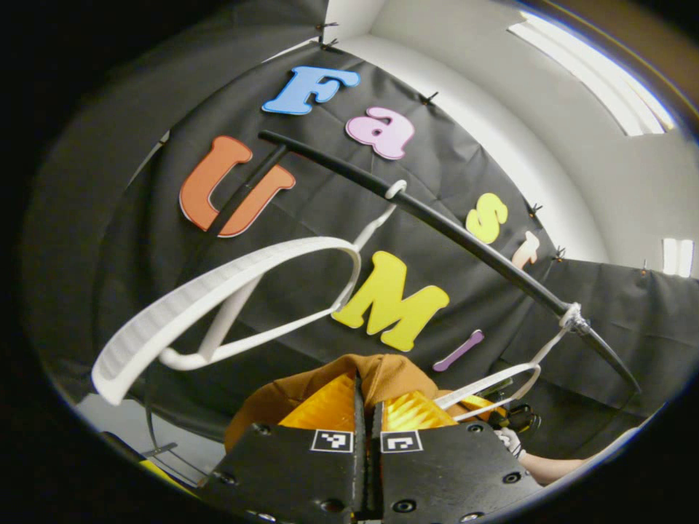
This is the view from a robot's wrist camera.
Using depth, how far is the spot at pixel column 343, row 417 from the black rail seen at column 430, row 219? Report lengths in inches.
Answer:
7.0
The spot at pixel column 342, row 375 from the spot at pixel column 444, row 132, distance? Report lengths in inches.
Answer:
34.7
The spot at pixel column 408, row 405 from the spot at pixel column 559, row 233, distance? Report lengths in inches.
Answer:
58.6
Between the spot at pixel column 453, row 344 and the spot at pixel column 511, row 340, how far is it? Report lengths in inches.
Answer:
13.6
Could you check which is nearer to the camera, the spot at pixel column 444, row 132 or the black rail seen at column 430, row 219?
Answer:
black rail seen at column 430, row 219
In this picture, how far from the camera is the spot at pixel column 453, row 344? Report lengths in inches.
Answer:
29.1
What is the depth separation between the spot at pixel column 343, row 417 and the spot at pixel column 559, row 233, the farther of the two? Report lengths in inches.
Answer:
34.4
